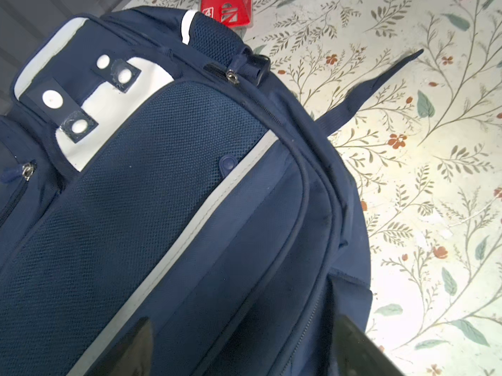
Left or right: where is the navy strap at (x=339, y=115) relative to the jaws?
right
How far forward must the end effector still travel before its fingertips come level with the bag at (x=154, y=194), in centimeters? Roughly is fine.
about 10cm
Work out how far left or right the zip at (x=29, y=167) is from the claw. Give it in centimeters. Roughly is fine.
left: 18cm
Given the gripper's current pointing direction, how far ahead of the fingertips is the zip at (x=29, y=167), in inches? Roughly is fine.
about 5in
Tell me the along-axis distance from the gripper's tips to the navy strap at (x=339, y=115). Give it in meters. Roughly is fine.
about 0.23m
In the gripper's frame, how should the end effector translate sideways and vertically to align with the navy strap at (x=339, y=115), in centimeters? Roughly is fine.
right: 12cm; up: 4cm
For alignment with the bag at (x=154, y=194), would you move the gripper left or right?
left
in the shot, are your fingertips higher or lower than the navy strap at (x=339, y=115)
lower
